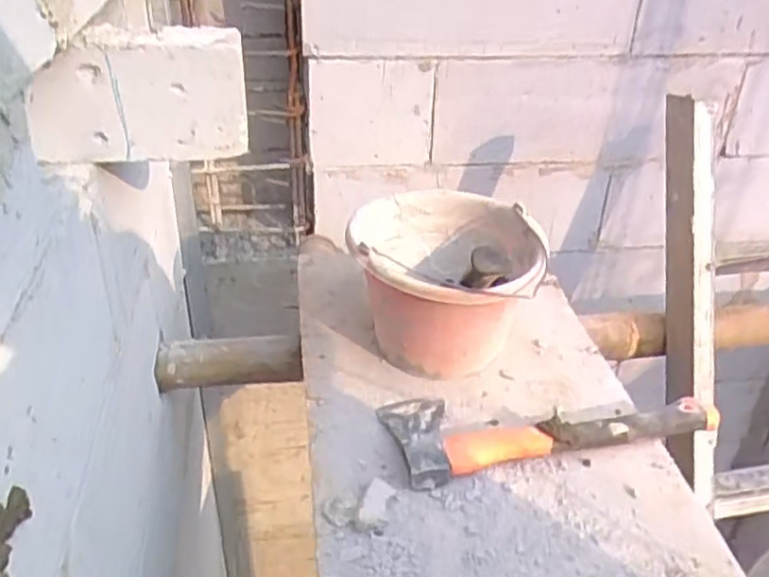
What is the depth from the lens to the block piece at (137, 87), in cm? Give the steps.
Edges: (27, 98), (246, 96)
True size parallel to the image plane ≈ 22.7 cm
Size in pixels = √((246 - 27)² + (98 - 96)²) = 219 px
Focal length ≈ 700 px
Distance = focal length × true size / size in pixels = 700 × 22.7 / 219 = 72.6 cm
